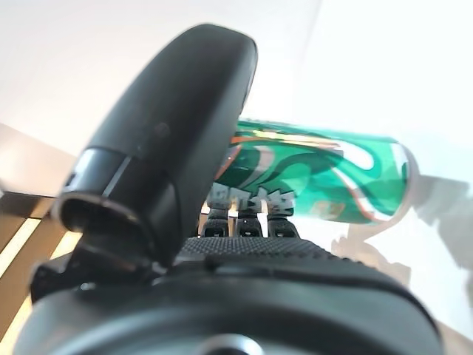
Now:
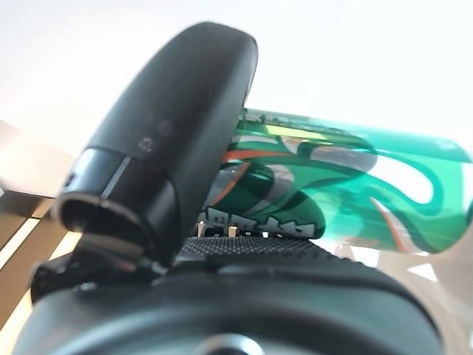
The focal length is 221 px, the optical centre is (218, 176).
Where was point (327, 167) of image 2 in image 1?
[293, 146]
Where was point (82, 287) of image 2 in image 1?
on the gripper
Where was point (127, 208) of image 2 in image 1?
on the gripper
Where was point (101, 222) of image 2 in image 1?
on the gripper
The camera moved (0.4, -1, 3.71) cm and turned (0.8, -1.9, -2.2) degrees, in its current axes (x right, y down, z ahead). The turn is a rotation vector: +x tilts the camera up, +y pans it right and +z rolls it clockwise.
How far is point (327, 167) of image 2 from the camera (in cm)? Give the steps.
Match in image 1: (293, 146)
Lens distortion: small
Without the rotation = (293, 146) rotated by (-0.8, 1.9, 2.2) degrees = (302, 152)
Parallax in x = 302 - 327 = -25 px
Pixels from centre = 302 - 218 = 84 px
Depth = (focal length * move right - pixels from centre * move ahead) / parallax = (221 * 0.4 - 84 * 3.71) / (-25) = (88.4 - 311.64) / (-25) = -223.24 / (-25) = 8.9 cm
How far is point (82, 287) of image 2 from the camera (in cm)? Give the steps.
Match in image 1: it moves with the camera, so can't triangulate
Estimated depth ~ 5.2 cm
